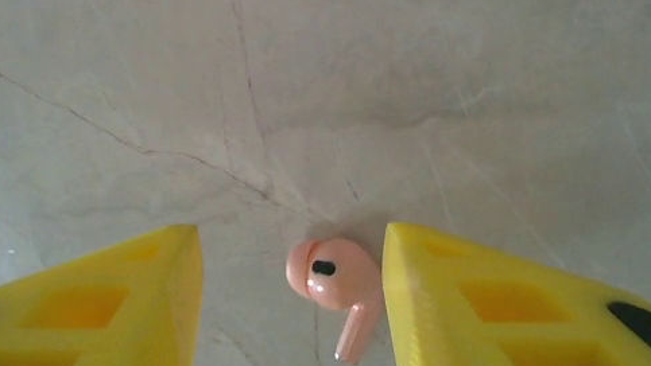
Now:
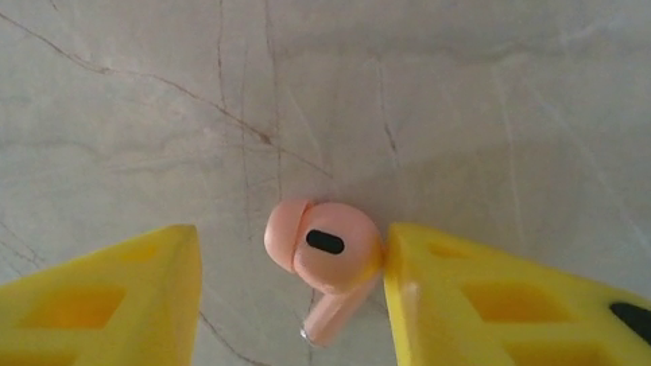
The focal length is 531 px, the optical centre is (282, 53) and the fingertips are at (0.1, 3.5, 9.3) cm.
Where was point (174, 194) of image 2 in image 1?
[207, 243]
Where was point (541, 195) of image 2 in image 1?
[472, 228]
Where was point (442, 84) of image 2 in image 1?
[382, 145]
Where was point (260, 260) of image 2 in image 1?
[274, 293]
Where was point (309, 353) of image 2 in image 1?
out of view
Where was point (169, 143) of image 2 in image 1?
[198, 203]
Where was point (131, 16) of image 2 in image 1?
[164, 111]
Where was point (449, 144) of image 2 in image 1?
[395, 191]
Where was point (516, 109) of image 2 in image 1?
[439, 160]
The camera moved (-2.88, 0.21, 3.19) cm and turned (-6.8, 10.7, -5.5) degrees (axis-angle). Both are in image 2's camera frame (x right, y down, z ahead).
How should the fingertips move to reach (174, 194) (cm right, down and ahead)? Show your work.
In image 1: (207, 243)
Lens distortion: small
Without the rotation = (207, 243) rotated by (6.8, -10.7, 5.5) degrees = (91, 169)
Parallax in x = 91 - 174 = -83 px
Pixels from centre = 91 - 282 = -191 px
Depth = (focal length * move right - pixels from centre * move ahead) / parallax = (531 * (-2.88) - (-191) * 3.19) / (-83) = (-1529.28 - (-609.29)) / (-83) = -919.99 / (-83) = 11.1 cm
Right of the camera = (x - centre x) * depth / focal length = (174 - 282) * 11.1 / 531 = -2.3 cm
Down from the camera = (y - centre y) * depth / focal length = (194 - 53) * 11.1 / 531 = 2.9 cm
From the fingertips = (right, down, depth) - fingertips = (-2.3, 2.9, 11.1) - (0.1, 3.5, 9.3) = (-2.4, -0.6, 1.8) cm
Between the fingers? no
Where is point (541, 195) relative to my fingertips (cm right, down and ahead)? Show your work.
In image 1: (472, 228)
Lens distortion: small
Without the rotation = (472, 228) rotated by (6.8, -10.7, 5.5) degrees = (349, 166)
Parallax in x = 349 - 541 = -192 px
Pixels from centre = 349 - 282 = 67 px
Depth = (focal length * move right - pixels from centre * move ahead) / parallax = (531 * (-2.88) - 67 * 3.19) / (-192) = (-1529.28 - 213.73) / (-192) = -1743.01 / (-192) = 9.1 cm
Right of the camera = (x - centre x) * depth / focal length = (541 - 282) * 9.1 / 531 = 4.4 cm
Down from the camera = (y - centre y) * depth / focal length = (195 - 53) * 9.1 / 531 = 2.4 cm
From the fingertips = (right, down, depth) - fingertips = (4.4, 2.4, 9.1) - (0.1, 3.5, 9.3) = (4.3, -1.1, -0.2) cm
Between the fingers? maybe
